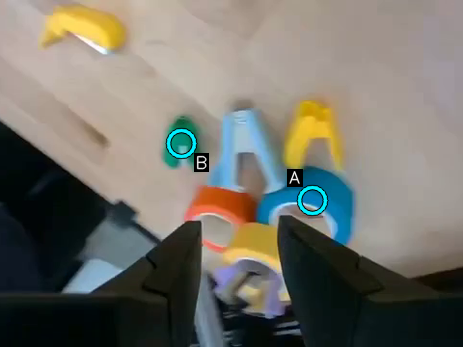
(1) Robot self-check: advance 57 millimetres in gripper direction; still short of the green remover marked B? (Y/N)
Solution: Y.
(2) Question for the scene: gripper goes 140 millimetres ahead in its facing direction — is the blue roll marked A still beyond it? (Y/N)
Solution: N.
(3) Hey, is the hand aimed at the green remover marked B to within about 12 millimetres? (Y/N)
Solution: N.
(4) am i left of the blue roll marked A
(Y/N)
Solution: Y.
